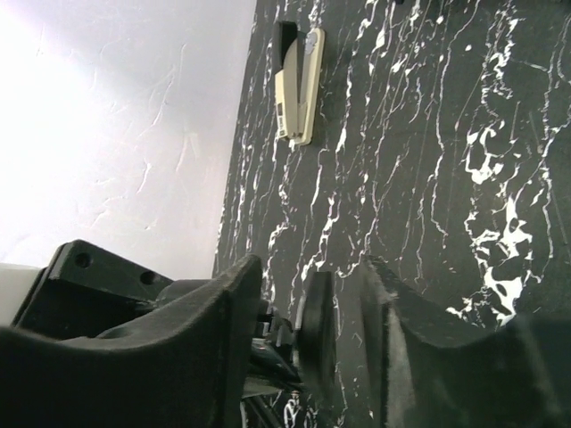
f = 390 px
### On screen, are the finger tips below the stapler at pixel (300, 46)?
yes

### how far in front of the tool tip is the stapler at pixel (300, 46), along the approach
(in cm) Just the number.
39.5

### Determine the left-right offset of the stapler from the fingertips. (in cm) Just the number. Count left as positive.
2.2

